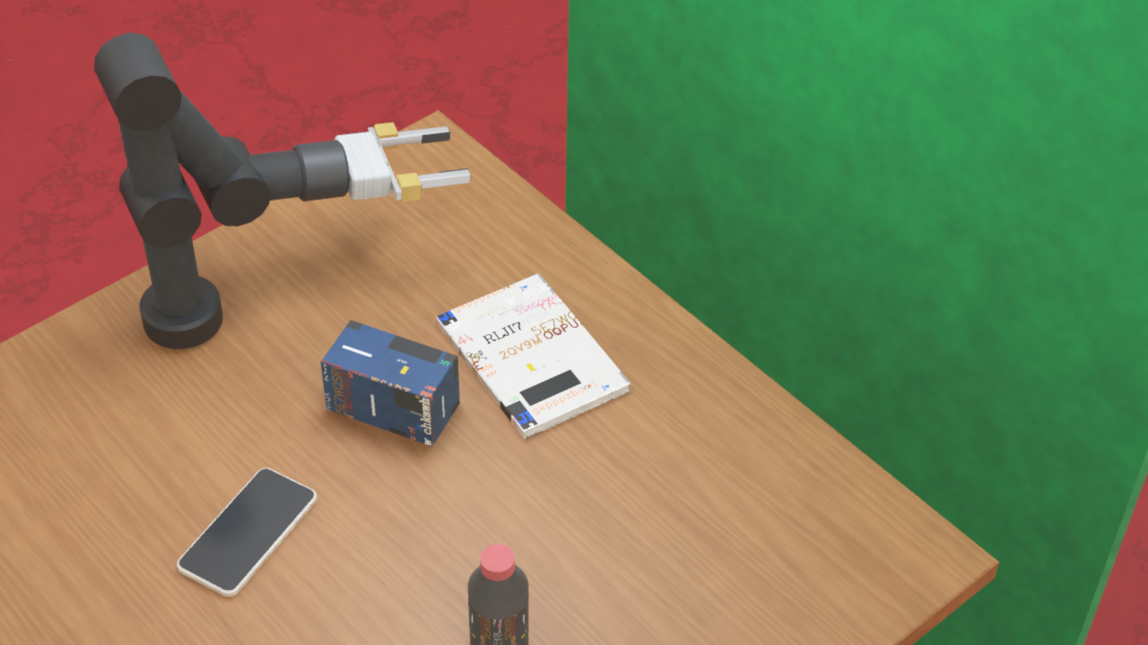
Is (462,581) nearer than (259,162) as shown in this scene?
Yes

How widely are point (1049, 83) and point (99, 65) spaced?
88.2 cm

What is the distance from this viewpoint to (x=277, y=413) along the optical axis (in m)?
1.95

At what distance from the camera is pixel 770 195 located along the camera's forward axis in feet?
7.25

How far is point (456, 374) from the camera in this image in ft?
6.29

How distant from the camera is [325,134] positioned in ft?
10.90

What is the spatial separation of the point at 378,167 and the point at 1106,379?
0.77 meters

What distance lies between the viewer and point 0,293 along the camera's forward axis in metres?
3.05

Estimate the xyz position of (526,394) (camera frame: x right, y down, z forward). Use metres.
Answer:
(-0.049, 0.073, 1.952)

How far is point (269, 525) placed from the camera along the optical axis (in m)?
1.84

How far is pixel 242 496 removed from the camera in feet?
6.11

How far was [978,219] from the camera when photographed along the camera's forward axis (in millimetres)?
1949

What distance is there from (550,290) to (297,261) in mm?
282

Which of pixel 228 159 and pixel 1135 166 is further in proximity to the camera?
pixel 228 159

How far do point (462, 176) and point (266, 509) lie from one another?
0.41 metres

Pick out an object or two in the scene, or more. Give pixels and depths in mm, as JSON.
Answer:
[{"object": "box", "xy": [391, 382], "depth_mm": 1879}, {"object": "book", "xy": [532, 356], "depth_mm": 1989}]

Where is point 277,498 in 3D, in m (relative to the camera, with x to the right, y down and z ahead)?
(-0.287, 0.171, 1.861)

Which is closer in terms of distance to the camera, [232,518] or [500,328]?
[232,518]
